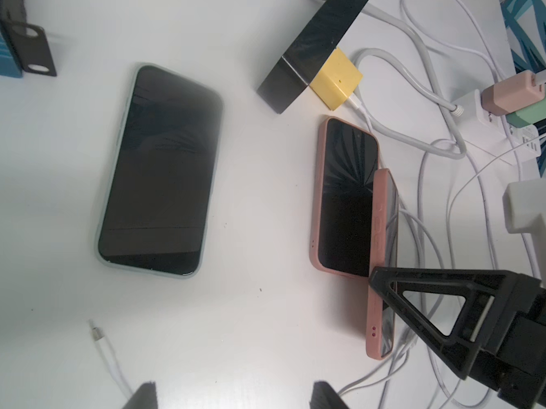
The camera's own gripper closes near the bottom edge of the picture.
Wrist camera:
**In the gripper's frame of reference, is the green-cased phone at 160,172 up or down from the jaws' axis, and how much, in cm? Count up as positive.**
4

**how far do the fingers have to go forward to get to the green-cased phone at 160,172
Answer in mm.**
136

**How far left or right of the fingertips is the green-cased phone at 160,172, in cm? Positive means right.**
-5

